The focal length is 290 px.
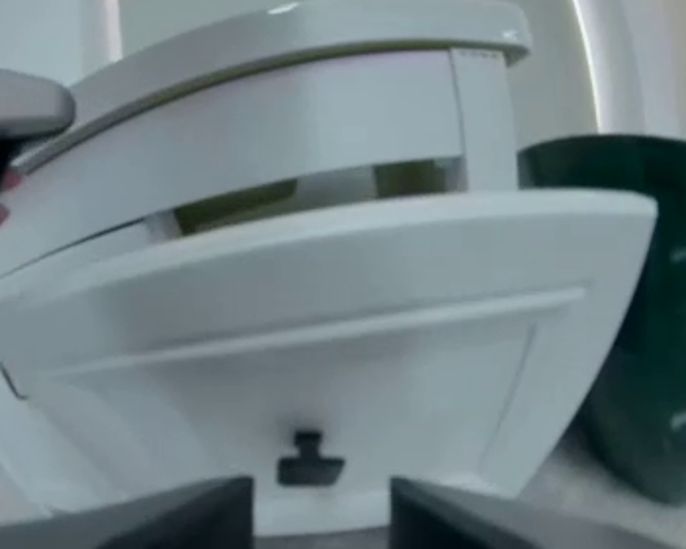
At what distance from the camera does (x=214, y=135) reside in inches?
9.55

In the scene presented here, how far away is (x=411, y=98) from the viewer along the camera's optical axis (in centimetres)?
24.2

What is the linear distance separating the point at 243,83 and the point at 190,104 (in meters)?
0.05

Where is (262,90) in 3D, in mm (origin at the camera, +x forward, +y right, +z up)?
(235, -63, 158)

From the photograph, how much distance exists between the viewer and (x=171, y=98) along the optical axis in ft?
0.76

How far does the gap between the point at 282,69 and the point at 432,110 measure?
0.13 metres

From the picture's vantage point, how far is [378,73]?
9.27 inches

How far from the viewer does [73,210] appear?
0.24 meters

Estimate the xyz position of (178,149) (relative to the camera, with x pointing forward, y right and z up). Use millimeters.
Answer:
(243, -144, 119)

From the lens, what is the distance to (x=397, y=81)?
238 millimetres

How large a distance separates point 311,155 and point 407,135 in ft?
0.27

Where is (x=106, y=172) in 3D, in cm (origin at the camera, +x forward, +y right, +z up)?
(24.0, -22.6, 11.2)

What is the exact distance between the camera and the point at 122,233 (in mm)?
266

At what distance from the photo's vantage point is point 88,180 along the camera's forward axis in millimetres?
239

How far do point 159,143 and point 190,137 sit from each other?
0.104 ft

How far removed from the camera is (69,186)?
23.7 cm

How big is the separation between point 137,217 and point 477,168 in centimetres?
32.5
